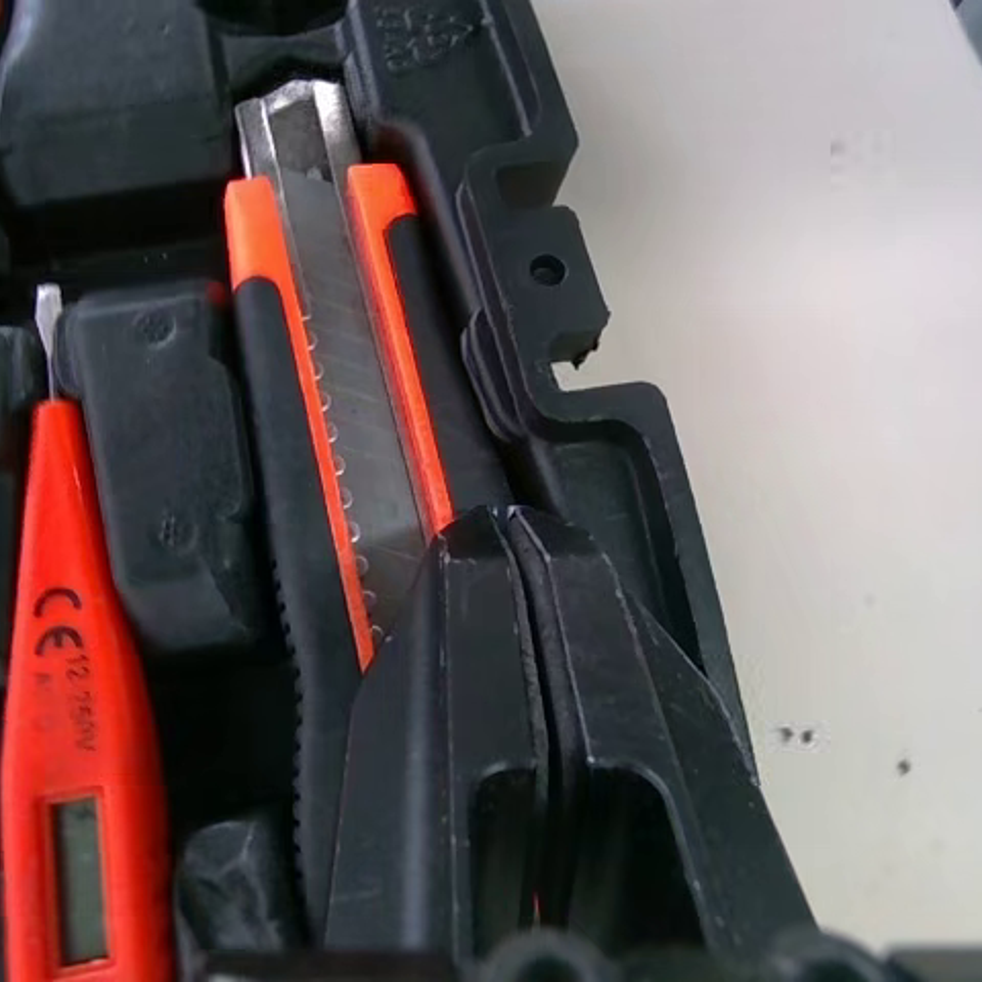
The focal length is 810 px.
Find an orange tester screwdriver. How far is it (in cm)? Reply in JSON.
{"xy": [70, 715], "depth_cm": 9.3}
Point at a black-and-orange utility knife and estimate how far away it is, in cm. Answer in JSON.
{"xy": [330, 410], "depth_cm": 10.8}
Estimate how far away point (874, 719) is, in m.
0.118
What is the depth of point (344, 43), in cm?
13.0
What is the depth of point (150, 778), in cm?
9.5
